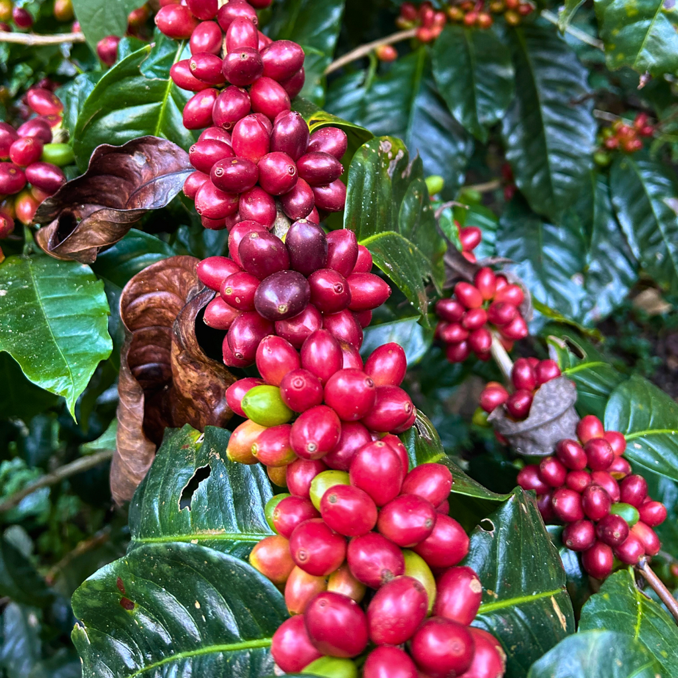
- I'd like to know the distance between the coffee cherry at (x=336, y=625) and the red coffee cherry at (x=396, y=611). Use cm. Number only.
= 1.2
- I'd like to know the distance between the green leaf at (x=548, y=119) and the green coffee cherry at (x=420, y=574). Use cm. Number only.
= 34.8
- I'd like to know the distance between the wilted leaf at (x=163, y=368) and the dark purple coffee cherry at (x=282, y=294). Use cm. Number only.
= 9.0
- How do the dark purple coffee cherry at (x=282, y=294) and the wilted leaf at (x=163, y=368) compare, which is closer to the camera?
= dark purple coffee cherry
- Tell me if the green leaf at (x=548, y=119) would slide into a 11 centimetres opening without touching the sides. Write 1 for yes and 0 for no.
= 1
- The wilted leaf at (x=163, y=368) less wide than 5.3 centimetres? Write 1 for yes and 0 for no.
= 1
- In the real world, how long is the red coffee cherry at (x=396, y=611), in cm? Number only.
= 1.5
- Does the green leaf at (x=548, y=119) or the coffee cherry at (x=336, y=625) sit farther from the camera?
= green leaf
